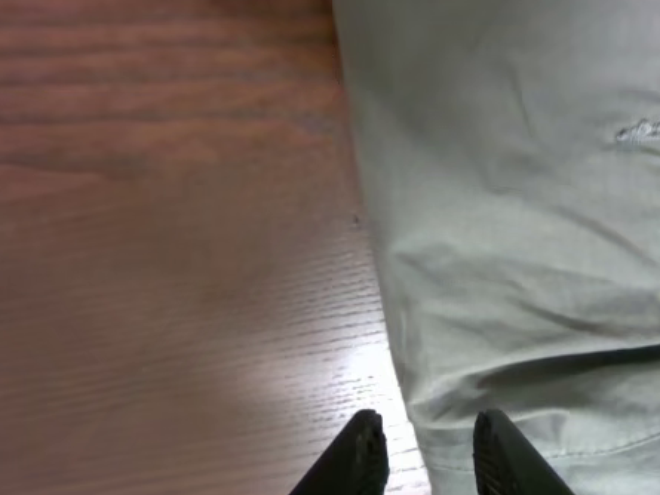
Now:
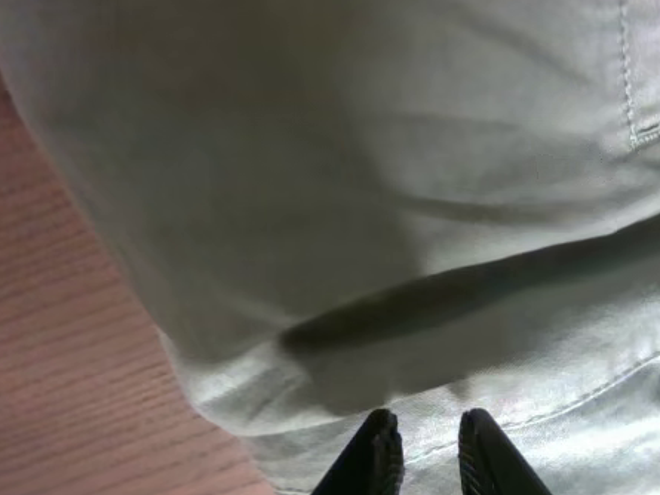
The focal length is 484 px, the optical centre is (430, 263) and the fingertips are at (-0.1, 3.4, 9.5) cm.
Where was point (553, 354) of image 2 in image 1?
[611, 411]
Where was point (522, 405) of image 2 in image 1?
[591, 440]
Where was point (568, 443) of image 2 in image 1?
[616, 477]
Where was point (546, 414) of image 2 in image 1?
[605, 450]
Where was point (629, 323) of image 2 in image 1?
[659, 400]
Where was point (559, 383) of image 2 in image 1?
[614, 430]
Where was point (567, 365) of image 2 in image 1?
[619, 419]
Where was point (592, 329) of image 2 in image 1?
[635, 399]
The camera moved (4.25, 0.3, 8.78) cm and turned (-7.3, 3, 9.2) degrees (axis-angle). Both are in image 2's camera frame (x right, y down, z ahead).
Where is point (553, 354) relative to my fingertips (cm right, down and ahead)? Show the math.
Match in image 1: (611, 411)
Lens distortion: small
Without the rotation = (611, 411) rotated by (7.3, -3, -9.2) degrees = (594, 317)
Disparity in x = 594 - 553 = 41 px
Pixels from centre = 594 - 430 = 164 px
Depth = (focal length × move right - pixels from centre × move ahead) / disparity = (484 × 4.25 - 164 × 8.78) / 41 = (2057 - 1439.92) / 41 = 617.08 / 41 = 15.1 cm
Right of the camera = (x - centre x) × depth / focal length = (553 - 430) × 15.1 / 484 = 3.8 cm
Down from the camera = (y - centre y) × depth / focal length = (354 - 263) × 15.1 / 484 = 2.8 cm
Offset = (right, down, depth) - fingertips = (3.8, 2.8, 15.1) - (-0.1, 3.4, 9.5) = (3.9, -0.6, 5.6) cm
Between the fingers? no
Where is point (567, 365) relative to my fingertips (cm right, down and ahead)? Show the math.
Match in image 1: (619, 419)
Lens distortion: too large to triangulate
Depth ≈ 15.1 cm
Right of the camera = (x - centre x) × depth / focal length = (567 - 430) × 15.1 / 484 = 4.3 cm
Down from the camera = (y - centre y) × depth / focal length = (365 - 263) × 15.1 / 484 = 3.2 cm
Offset = (right, down, depth) - fingertips = (4.3, 3.2, 15.1) - (-0.1, 3.4, 9.5) = (4.4, -0.2, 5.6) cm
Between the fingers? no
